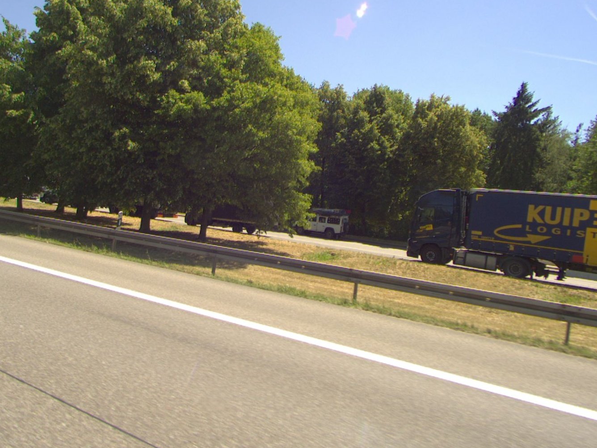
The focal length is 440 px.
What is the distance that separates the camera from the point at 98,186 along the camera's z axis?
60.2 ft

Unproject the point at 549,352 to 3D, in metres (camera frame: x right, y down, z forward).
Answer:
(4.21, 2.10, 7.96)

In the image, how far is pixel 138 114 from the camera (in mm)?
19334

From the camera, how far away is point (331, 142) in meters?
41.3

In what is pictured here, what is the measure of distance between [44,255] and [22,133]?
45.3 ft

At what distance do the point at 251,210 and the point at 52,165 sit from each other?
30.1 feet

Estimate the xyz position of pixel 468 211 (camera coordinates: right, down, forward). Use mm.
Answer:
(9058, -665, 24922)

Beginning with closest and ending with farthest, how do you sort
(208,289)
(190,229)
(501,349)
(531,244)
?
(501,349) < (208,289) < (531,244) < (190,229)

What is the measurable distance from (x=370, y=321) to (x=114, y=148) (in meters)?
13.9

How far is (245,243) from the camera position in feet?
81.4

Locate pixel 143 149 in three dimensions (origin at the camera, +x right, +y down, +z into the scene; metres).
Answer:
(-7.31, -3.37, 20.11)

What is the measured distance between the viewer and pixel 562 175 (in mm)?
65927

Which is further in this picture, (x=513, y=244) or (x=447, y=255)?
(x=447, y=255)

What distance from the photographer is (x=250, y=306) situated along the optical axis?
318 inches

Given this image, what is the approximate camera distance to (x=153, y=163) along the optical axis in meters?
19.6

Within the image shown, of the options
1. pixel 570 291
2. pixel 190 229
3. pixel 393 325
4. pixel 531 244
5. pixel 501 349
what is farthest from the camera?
pixel 190 229

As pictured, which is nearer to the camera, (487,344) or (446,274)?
(487,344)

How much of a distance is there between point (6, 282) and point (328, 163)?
36.1 metres

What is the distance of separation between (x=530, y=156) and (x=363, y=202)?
124 ft

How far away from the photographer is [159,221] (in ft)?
104

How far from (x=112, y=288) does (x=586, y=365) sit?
318 inches

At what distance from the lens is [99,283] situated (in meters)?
8.14

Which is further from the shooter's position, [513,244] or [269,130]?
[513,244]
